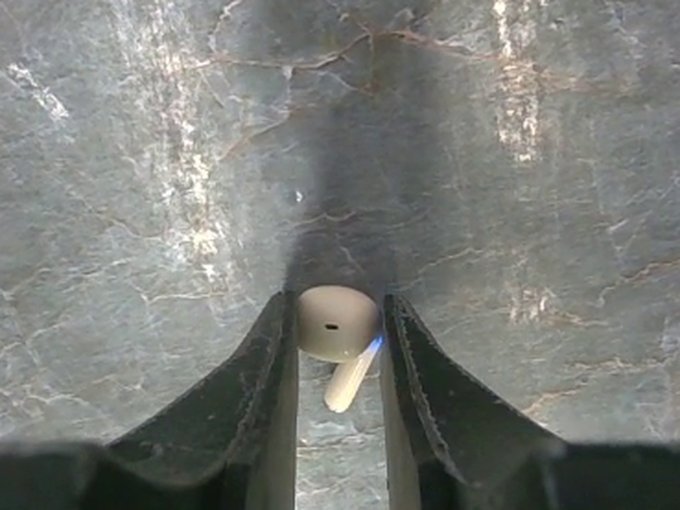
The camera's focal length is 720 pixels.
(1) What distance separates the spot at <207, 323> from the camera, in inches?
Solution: About 6.3in.
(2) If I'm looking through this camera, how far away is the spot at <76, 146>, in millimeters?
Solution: About 143mm.
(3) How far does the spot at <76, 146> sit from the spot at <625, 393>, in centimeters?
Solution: About 12.9cm.
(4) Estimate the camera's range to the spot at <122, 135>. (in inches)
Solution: About 5.6in.
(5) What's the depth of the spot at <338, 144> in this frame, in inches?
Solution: About 5.5in.
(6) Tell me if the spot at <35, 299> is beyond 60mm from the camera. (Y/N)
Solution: Y.
